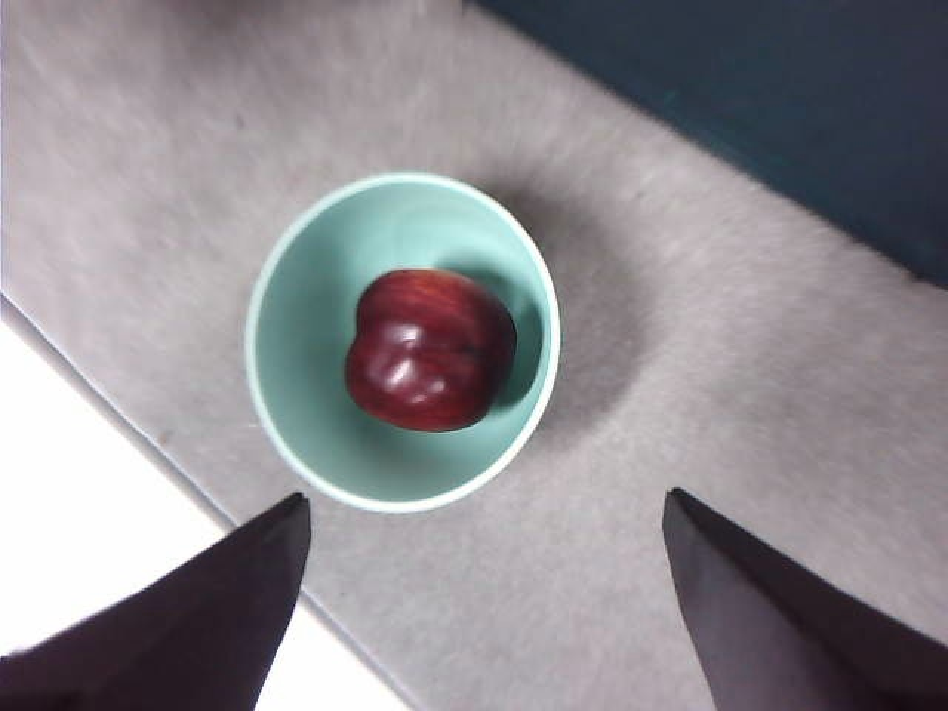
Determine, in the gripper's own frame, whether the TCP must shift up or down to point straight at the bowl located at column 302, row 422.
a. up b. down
b. down
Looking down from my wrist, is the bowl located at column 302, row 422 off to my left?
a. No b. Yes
b. Yes
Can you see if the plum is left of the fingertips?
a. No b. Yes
b. Yes
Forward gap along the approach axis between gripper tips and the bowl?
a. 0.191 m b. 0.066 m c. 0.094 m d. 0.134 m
d. 0.134 m
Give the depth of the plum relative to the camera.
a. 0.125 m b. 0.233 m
b. 0.233 m
